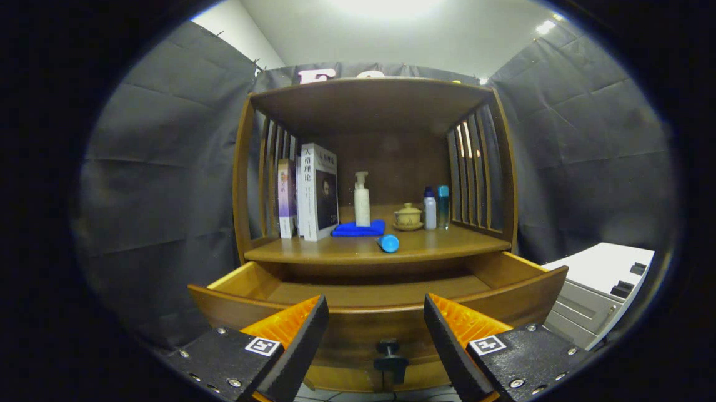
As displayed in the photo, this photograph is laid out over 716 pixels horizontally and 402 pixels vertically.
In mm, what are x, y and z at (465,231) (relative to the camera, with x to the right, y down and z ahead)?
(285, 91, 487)

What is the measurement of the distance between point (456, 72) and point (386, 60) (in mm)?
657

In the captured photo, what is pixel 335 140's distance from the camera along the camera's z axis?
0.698 m

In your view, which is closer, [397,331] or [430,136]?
[397,331]

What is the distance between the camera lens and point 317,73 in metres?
1.248

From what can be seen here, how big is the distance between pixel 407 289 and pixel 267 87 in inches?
62.60

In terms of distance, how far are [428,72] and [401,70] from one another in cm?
24.2

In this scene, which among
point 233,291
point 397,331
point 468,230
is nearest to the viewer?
point 397,331

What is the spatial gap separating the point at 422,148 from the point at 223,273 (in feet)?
3.676

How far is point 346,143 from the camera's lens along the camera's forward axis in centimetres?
69.5

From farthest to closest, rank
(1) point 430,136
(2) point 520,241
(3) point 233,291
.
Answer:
(2) point 520,241 > (1) point 430,136 > (3) point 233,291

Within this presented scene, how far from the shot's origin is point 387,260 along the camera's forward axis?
32.5cm

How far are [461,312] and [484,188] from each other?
413 millimetres

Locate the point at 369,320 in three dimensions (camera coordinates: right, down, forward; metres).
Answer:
(0.007, 0.115, 0.144)

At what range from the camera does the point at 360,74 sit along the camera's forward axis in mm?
1282

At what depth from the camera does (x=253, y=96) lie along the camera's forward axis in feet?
1.174

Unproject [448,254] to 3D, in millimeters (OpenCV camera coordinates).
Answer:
(152, 104, 313)

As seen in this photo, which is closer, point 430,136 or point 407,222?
point 407,222

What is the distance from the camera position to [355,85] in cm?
36.2

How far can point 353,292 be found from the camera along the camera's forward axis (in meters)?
0.398

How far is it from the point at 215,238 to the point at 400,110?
39.65 inches

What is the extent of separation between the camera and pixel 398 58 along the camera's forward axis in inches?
53.41

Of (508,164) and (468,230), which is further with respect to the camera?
(468,230)
